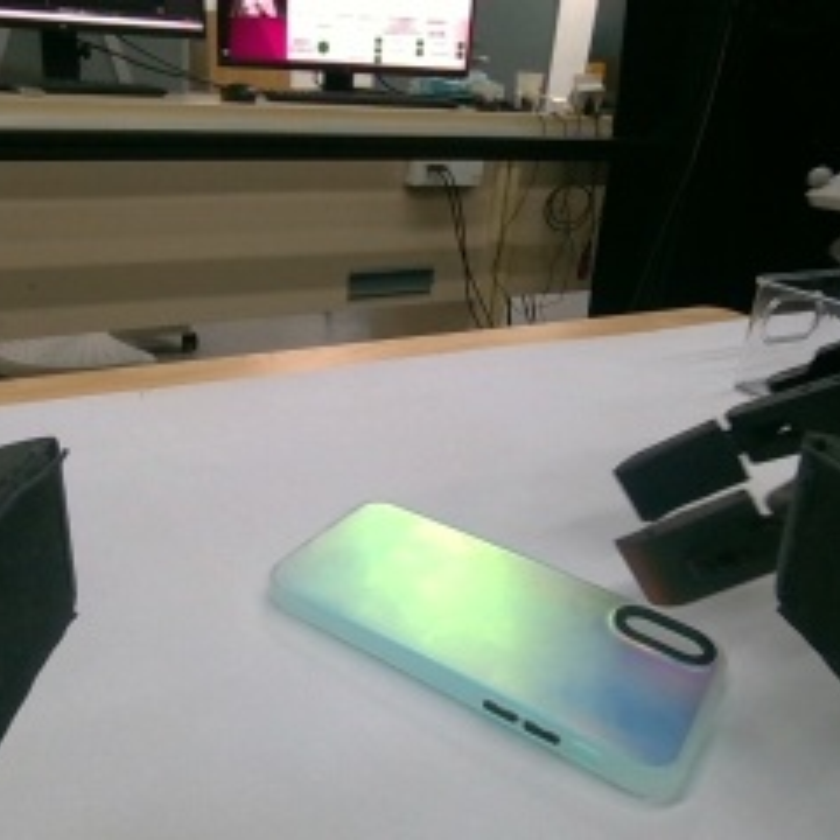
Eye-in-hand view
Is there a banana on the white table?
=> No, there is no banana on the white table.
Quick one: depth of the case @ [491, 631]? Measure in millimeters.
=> 254 millimetres
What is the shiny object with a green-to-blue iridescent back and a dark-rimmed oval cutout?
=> It is a phone case.
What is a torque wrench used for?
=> A torque wrench is used to tighten nuts and bolts to a specific torque.
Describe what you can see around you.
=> I see a table with a white surface and a wooden edge, with a colourful item lying on it and dark gripper parts at the sides. A clear plastic item stands at the right edge. Behind the table is another desk with monitors on top and cables hanging below it.
